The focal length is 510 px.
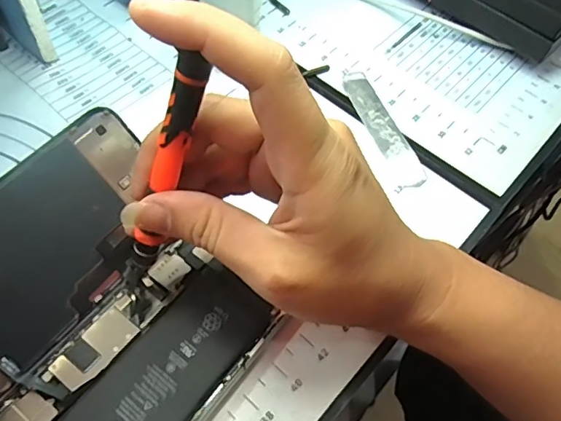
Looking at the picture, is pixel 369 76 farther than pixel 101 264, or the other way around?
pixel 369 76

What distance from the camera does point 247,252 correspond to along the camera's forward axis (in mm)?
198

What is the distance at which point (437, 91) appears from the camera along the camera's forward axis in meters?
0.351

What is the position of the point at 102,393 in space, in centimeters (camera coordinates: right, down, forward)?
(-7.9, 8.2, 22.9)

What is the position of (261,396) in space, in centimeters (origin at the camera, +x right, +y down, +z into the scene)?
(-0.9, 8.6, 23.8)

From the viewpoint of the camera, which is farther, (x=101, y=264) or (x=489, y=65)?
(x=489, y=65)

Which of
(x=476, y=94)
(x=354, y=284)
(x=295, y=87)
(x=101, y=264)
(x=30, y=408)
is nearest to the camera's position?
(x=295, y=87)

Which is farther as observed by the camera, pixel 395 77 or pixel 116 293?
pixel 395 77

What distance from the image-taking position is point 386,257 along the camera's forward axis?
0.661ft

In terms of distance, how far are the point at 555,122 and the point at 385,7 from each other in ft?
0.491

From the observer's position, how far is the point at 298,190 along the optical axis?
18.4cm

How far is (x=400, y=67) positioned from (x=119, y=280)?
0.240 meters

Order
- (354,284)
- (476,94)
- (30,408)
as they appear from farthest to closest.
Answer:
(476,94) > (30,408) > (354,284)

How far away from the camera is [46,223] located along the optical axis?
237mm

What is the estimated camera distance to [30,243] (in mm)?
233

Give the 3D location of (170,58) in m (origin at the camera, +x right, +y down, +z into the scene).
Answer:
(-0.075, -0.103, 0.349)

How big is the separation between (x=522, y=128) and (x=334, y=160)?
0.212 m

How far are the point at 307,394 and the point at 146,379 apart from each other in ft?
0.244

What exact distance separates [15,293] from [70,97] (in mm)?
149

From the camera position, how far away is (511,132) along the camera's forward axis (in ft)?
1.099

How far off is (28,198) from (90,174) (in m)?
0.029

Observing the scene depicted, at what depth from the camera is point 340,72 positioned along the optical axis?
1.161ft

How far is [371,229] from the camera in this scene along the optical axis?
19.5 cm
